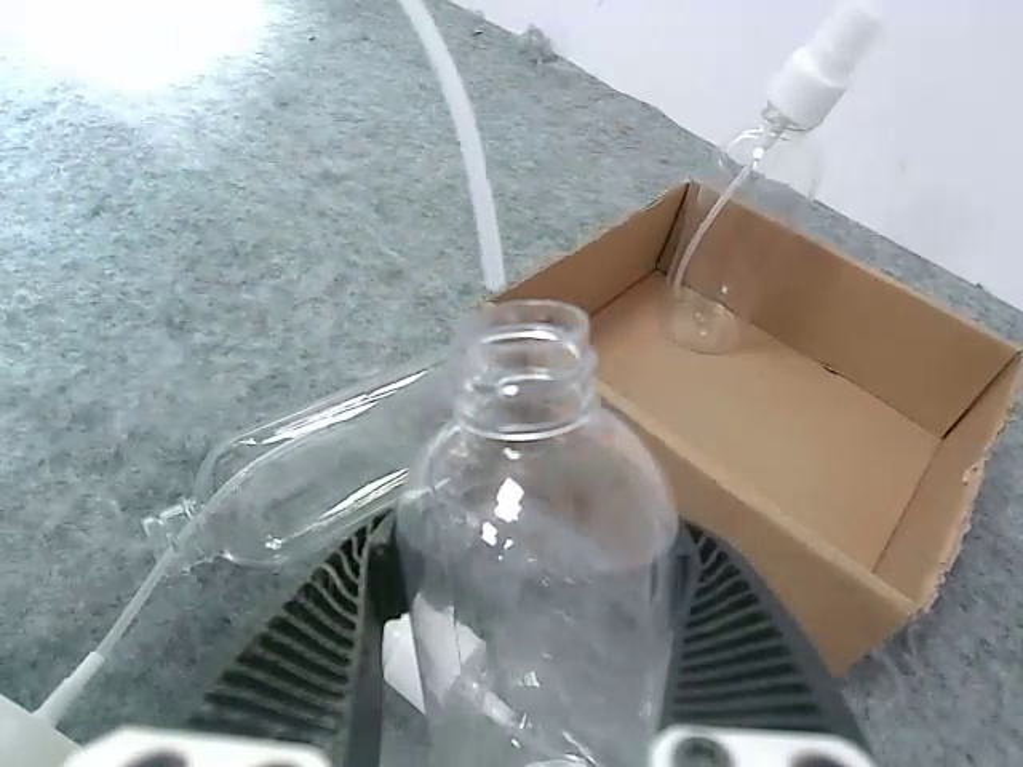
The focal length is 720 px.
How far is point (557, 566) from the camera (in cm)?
10.9
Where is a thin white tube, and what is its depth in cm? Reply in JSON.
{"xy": [473, 151], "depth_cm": 45.4}
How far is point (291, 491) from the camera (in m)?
0.245
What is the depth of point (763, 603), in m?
0.101
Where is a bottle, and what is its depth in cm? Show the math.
Pixel: (509, 568)
Endpoints: (399, 543), (678, 527)
Apparent span = sqrt((678 - 399)^2 + (543 - 527)^2) = 279 px
Actual span: about 4.6 cm
Distance from the camera = focal length * actual span / apparent span = 720 * 4.6 / 279 = 11.9 cm
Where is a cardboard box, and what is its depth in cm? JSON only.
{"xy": [825, 446], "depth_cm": 32.8}
